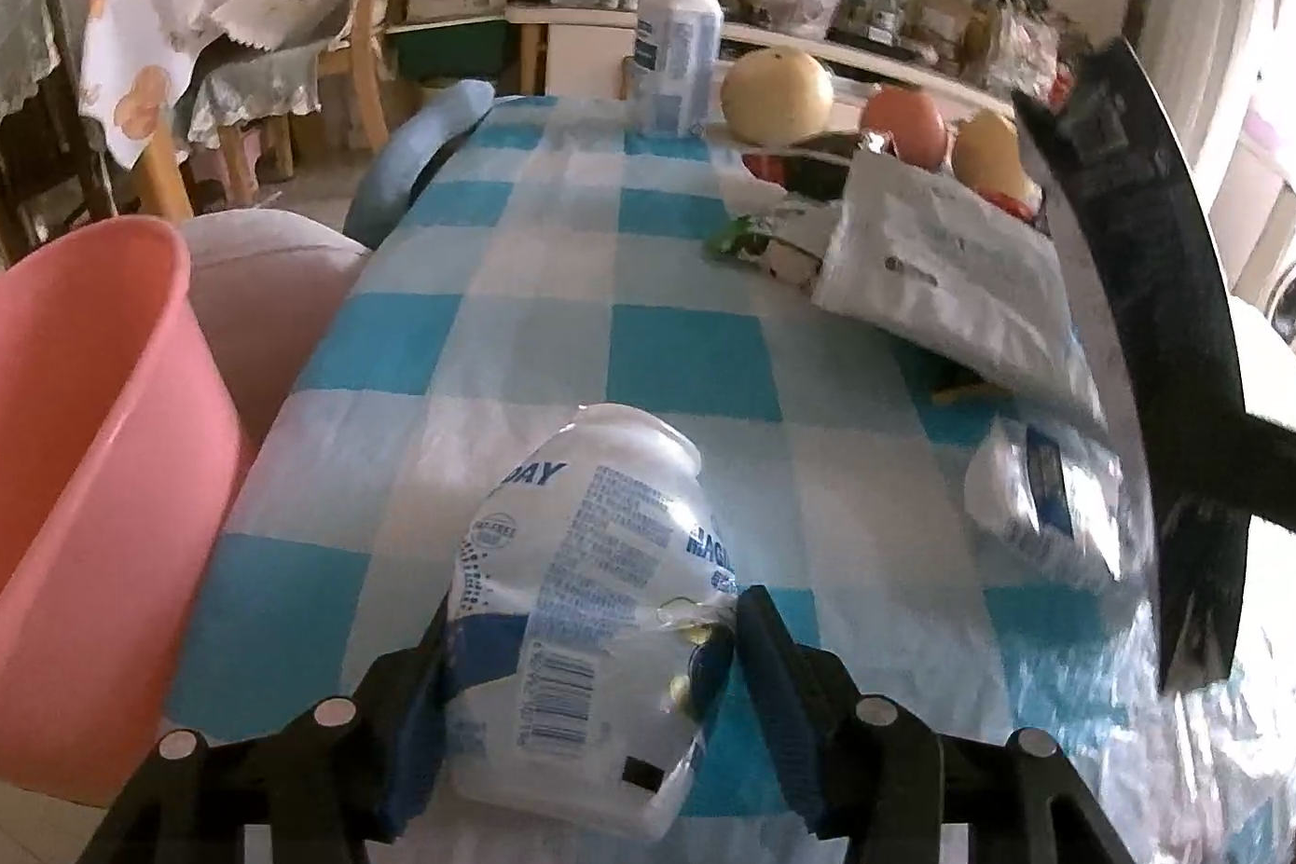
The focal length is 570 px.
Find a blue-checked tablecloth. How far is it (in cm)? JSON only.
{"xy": [691, 351], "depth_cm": 19.2}
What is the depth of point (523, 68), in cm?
112.5
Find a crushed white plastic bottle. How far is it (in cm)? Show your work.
Position in the image: (587, 622)
Opposite edges: (450, 583), (705, 638)
Size in the image = sqrt((705 - 450)**2 + (638 - 583)**2) = 261 px
Real size ~ 4.7 cm
Distance from the camera = focal length * real size / size in the image = 570 * 4.7 / 261 = 10.3 cm
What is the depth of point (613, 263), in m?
0.227
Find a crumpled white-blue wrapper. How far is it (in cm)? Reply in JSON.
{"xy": [1044, 500], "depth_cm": 13.3}
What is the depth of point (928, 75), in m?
1.031
